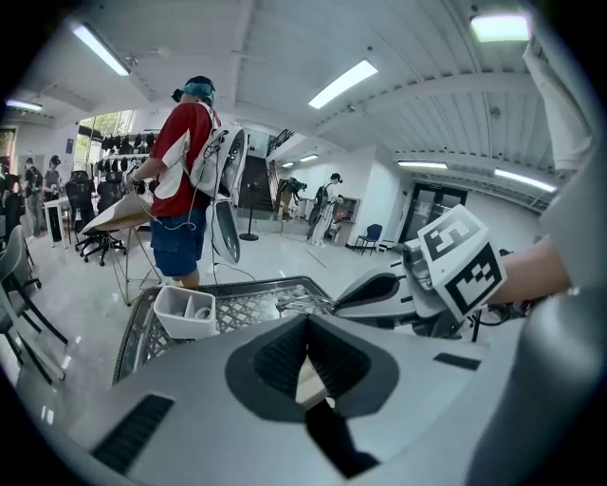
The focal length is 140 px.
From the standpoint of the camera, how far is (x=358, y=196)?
3395 millimetres

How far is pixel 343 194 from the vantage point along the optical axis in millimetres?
3812

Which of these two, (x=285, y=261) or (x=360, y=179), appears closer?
(x=285, y=261)

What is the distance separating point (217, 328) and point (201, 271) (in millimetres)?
1495

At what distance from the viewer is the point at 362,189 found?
3.266 m

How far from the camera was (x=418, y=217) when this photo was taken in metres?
3.935

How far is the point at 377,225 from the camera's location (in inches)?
131.70

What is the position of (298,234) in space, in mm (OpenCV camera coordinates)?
(-114, -243, 3908)

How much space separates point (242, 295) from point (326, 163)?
5.032m

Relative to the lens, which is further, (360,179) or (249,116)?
(360,179)

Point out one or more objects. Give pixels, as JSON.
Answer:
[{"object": "glasses", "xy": [302, 305]}]

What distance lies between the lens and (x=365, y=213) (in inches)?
134.55

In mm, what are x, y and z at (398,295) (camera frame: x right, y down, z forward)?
(105, 57, 134)

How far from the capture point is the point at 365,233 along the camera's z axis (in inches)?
144.69

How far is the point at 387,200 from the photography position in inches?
141.82

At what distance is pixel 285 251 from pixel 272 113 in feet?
9.927

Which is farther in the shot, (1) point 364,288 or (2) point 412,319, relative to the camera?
(1) point 364,288

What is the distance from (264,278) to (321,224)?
196.0cm
